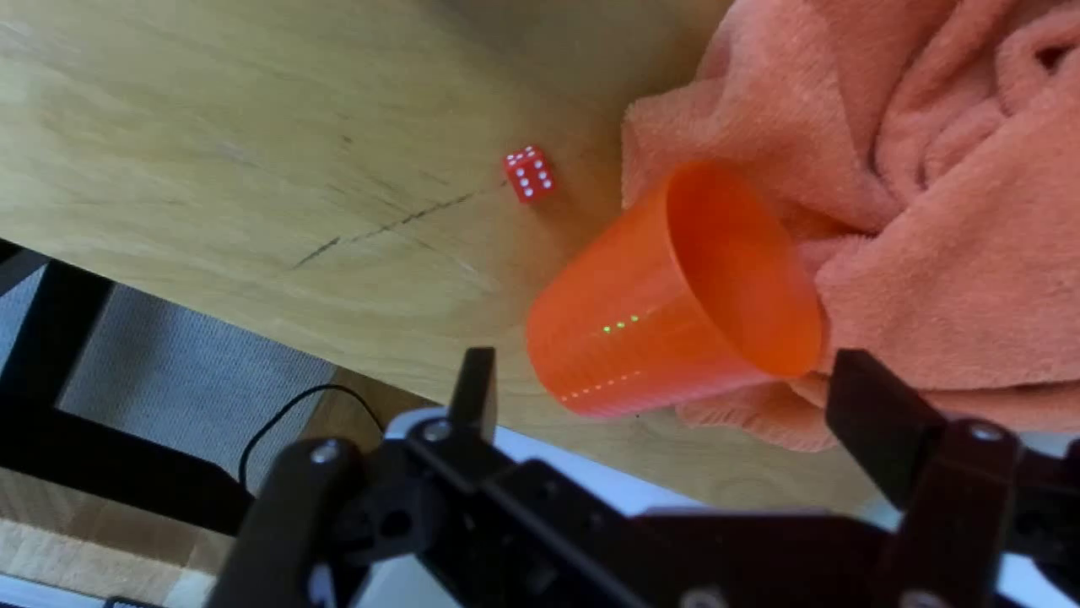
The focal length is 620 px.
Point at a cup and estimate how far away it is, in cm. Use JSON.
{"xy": [616, 313], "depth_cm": 19.1}
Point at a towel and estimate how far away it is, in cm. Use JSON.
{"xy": [953, 279], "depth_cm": 19.3}
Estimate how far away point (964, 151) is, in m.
0.196
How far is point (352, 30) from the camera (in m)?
0.206
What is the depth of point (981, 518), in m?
0.086
